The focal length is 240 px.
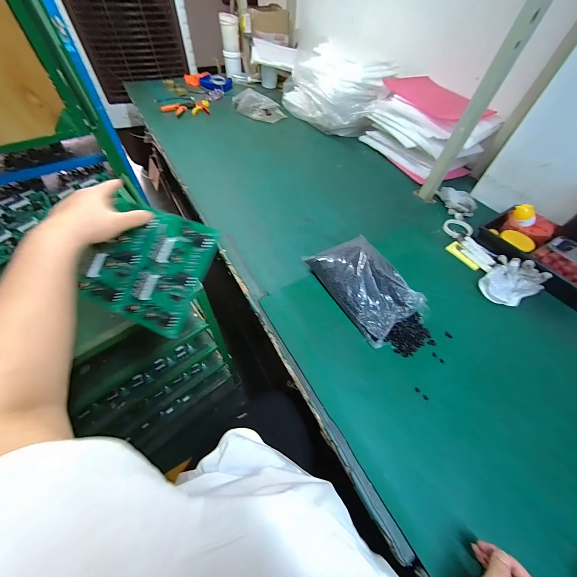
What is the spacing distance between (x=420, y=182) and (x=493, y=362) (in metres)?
0.716

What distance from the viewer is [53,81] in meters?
0.541

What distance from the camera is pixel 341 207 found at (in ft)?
3.574

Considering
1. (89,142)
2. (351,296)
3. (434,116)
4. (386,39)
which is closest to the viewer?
(351,296)

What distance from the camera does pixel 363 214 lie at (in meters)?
1.044

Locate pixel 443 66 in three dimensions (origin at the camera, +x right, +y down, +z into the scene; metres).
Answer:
(0.743, -1.068, 1.172)

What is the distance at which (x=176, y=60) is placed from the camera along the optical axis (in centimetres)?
172.7

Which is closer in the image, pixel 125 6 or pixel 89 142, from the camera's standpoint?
pixel 89 142

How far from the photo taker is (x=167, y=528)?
167 millimetres

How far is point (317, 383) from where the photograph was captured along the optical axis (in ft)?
1.713

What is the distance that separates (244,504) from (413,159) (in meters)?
1.247

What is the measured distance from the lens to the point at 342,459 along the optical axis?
455 millimetres

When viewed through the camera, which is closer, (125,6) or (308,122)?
(308,122)

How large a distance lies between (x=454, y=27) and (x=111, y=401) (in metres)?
1.972

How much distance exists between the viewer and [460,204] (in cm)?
90.6

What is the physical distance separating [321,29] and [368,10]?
390mm

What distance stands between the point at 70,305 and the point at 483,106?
3.525 feet

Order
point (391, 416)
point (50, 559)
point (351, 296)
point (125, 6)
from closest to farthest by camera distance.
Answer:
point (50, 559) → point (391, 416) → point (351, 296) → point (125, 6)

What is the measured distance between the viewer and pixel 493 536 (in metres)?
0.417

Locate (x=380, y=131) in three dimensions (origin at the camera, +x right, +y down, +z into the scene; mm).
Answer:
(427, -730, 1129)

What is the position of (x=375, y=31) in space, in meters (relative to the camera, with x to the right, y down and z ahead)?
(0.481, -1.426, 1.354)

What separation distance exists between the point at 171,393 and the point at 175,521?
0.703 meters

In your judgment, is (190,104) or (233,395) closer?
(233,395)
